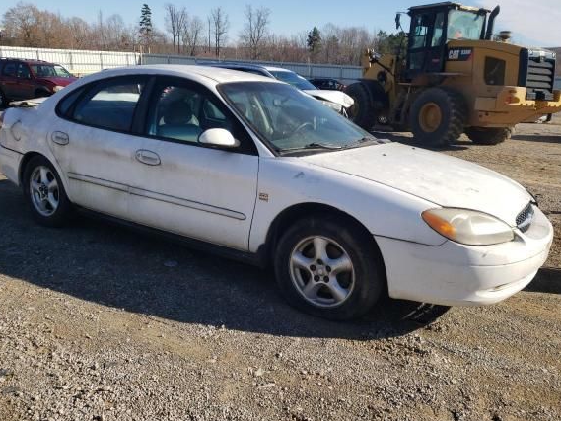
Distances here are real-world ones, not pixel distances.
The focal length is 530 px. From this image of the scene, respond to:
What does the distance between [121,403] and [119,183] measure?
2.22 m

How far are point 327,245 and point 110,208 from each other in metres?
2.07

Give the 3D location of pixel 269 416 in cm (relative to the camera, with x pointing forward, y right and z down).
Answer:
(257, -5, 100)

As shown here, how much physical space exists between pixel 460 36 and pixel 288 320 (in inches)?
448

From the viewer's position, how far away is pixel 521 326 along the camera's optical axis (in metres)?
3.60

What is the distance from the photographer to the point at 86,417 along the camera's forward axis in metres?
2.50

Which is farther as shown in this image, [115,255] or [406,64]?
[406,64]

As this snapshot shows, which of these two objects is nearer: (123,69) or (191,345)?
(191,345)

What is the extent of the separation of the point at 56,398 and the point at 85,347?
1.68 feet

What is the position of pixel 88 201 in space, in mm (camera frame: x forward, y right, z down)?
(4733, -1726, -80)

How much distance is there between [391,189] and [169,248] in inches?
90.0

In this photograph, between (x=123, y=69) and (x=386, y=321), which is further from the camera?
(x=123, y=69)

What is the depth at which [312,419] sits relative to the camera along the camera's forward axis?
256 cm

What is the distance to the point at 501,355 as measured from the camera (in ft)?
10.5

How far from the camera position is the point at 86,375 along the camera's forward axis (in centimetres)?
284

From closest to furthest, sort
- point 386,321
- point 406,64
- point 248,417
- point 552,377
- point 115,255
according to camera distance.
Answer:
point 248,417 < point 552,377 < point 386,321 < point 115,255 < point 406,64

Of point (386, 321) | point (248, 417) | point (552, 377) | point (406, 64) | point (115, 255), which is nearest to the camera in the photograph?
point (248, 417)

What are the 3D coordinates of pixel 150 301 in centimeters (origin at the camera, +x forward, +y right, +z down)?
(376, -93, 65)

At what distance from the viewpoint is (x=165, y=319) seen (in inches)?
138

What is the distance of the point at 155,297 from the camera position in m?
3.82

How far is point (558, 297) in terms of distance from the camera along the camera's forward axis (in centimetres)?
415

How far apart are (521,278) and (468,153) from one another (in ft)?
30.9

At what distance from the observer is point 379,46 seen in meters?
47.6
